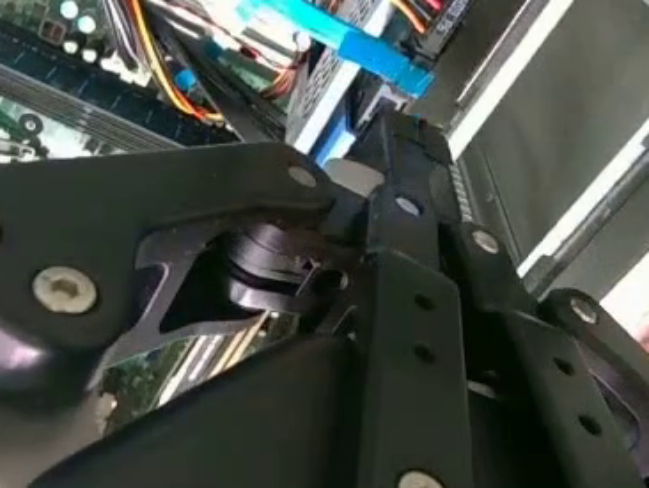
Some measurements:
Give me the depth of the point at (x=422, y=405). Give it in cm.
Close to 7.5 centimetres.

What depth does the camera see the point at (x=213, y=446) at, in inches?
Around 2.7 inches.

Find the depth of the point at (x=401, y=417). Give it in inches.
2.8 inches from the camera.

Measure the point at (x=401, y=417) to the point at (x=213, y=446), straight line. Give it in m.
Roughly 0.019 metres in a straight line.

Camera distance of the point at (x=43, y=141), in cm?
That's 36.7 centimetres.

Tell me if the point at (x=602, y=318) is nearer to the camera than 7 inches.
Yep

